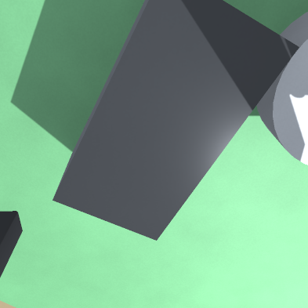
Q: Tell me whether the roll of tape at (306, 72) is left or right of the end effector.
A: Right
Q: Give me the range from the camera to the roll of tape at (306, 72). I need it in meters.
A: 0.103 m
